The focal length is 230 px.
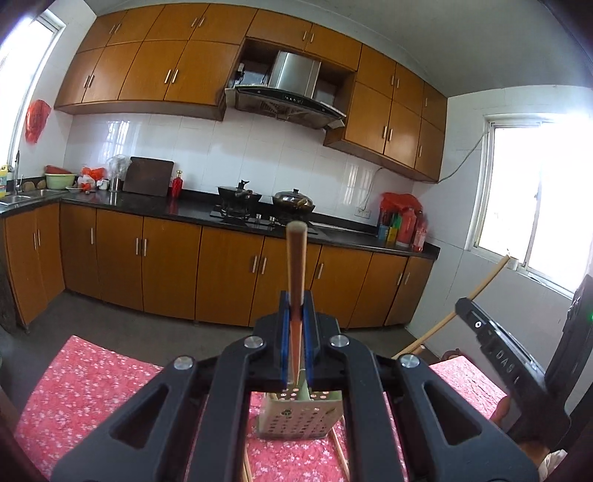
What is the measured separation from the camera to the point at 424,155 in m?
1.750

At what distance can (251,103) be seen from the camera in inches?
55.96

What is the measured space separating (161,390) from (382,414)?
0.065 meters

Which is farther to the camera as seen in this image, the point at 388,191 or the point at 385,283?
the point at 388,191

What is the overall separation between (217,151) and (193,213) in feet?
2.084

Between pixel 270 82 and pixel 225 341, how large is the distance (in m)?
1.830

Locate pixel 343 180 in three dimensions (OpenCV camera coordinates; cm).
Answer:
(43.2, -56.2, 200.4)

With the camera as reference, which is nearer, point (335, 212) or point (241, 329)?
point (241, 329)

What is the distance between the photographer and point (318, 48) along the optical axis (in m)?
1.269

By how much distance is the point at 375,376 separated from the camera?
0.192 feet

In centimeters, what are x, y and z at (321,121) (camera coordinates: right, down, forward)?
(19.5, -92.9, 156.9)

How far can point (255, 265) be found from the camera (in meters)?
1.399

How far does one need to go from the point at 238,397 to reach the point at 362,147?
71.73 inches

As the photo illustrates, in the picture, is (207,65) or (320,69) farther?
(320,69)

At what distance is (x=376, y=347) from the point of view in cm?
162.8

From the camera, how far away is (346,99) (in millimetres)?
1524

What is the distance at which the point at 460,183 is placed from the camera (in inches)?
63.31

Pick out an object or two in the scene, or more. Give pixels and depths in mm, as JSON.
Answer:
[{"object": "holder", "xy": [300, 418], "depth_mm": 273}, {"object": "stove", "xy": [264, 222], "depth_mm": 1480}]
